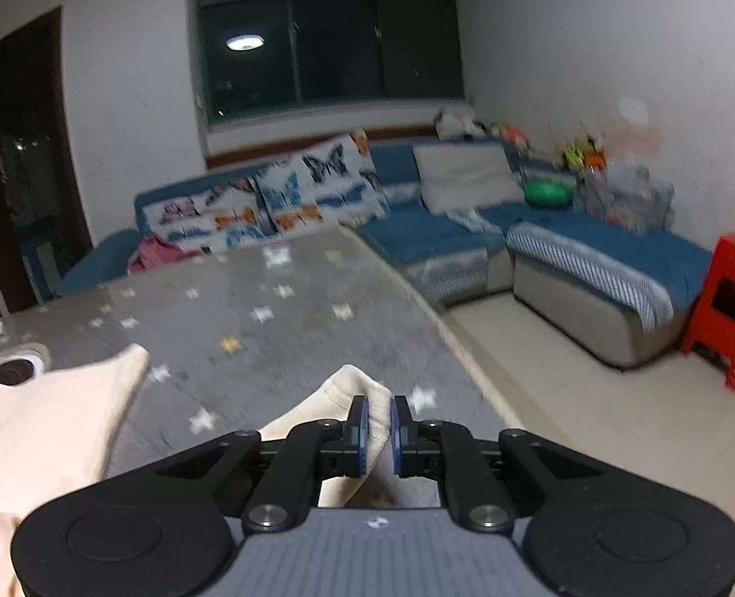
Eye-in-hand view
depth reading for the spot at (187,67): 5.2 ft
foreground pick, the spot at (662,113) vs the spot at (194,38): The spot at (662,113)
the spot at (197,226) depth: 5.4 ft
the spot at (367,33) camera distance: 7.8 ft
